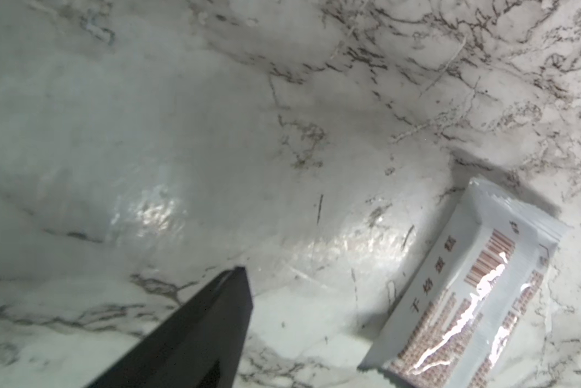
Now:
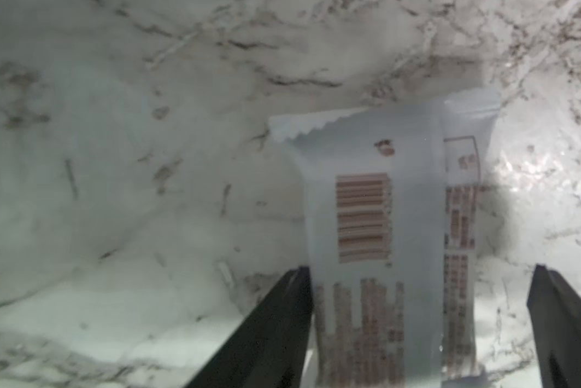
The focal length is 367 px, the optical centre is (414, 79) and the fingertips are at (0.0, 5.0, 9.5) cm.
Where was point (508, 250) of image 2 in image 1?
[558, 293]
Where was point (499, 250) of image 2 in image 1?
[553, 293]
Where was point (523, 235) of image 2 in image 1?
[568, 283]
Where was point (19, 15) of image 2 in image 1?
[331, 96]
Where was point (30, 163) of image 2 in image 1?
[298, 193]
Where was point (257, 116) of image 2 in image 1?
[442, 182]
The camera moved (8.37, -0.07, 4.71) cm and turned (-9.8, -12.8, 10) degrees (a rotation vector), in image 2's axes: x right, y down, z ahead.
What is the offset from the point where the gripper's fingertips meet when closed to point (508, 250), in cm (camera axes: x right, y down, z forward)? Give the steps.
Same point in image 1: (558, 293)
Lens distortion: small
Without the rotation = (558, 293) rotated by (9.8, 12.8, -10) degrees = (680, 201)
Shift in x = 680 - 508 = 172 px
Pixels from centre = 680 - 414 = 266 px
Depth = (focal length * move right - pixels from centre * move ahead) / shift = (367 * 8.37 - 266 * 4.71) / 172 = (3071.79 - 1252.86) / 172 = 1818.93 / 172 = 10.6 cm
Right of the camera ~ 2.7 cm
Down from the camera ~ 4.6 cm
From the fingertips = (right, down, depth) - fingertips = (2.7, 4.6, 10.6) - (0.0, 5.0, 9.5) = (2.7, -0.4, 1.1) cm
Between the fingers? maybe
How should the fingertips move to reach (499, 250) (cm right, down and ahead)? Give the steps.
Same point in image 1: (553, 293)
Lens distortion: small
Without the rotation = (553, 293) rotated by (9.8, 12.8, -10) degrees = (674, 202)
Shift in x = 674 - 499 = 175 px
Pixels from centre = 674 - 414 = 260 px
Depth = (focal length * move right - pixels from centre * move ahead) / shift = (367 * 8.37 - 260 * 4.71) / 175 = (3071.79 - 1224.6) / 175 = 1847.19 / 175 = 10.6 cm
Right of the camera ~ 2.4 cm
Down from the camera ~ 4.6 cm
From the fingertips = (right, down, depth) - fingertips = (2.4, 4.6, 10.6) - (0.0, 5.0, 9.5) = (2.4, -0.4, 1.1) cm
Between the fingers? maybe
